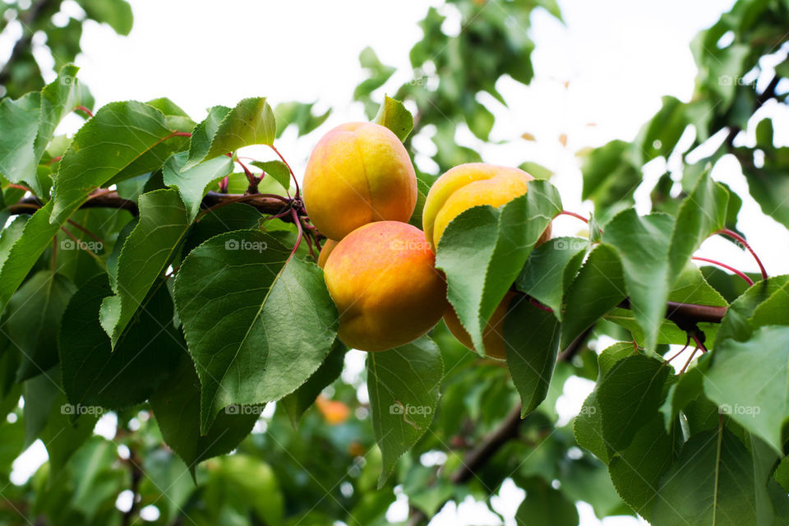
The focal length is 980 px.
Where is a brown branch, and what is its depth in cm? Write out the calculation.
Pixel: (132, 208)
Edges: (9, 208), (288, 200)
Span in the image = √((288 - 9)² + (208 - 200)²) = 279 px
Real span ≈ 12.8 cm
Distance from the camera = focal length · real span / span in the image = 980 · 12.8 / 279 = 45.0 cm
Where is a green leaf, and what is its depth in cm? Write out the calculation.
Pixel: (252, 319)
Edges: (244, 230), (260, 403)
Span in the image = √((260 - 244)² + (403 - 230)²) = 174 px
Real span ≈ 6.5 cm
Distance from the camera = focal length · real span / span in the image = 980 · 6.5 / 174 = 36.6 cm
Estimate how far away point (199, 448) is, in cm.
43.6
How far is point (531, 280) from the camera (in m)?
0.347
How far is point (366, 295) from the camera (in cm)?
36.8
